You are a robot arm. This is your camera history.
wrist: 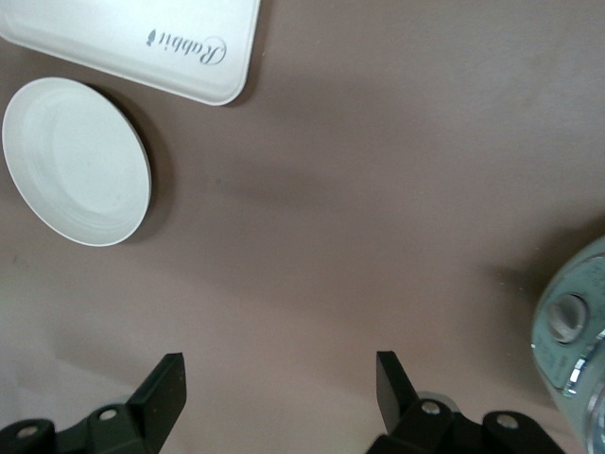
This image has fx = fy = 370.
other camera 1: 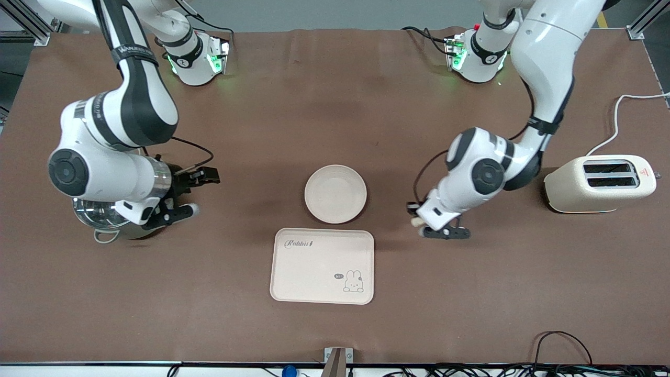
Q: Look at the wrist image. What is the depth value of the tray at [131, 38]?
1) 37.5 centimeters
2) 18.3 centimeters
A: 1
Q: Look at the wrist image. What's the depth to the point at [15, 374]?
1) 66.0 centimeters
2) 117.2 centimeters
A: 1
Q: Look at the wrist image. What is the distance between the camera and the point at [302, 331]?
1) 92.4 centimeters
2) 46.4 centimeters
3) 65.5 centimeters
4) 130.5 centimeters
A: 2
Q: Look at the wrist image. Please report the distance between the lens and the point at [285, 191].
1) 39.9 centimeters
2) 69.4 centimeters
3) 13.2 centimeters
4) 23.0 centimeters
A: 1
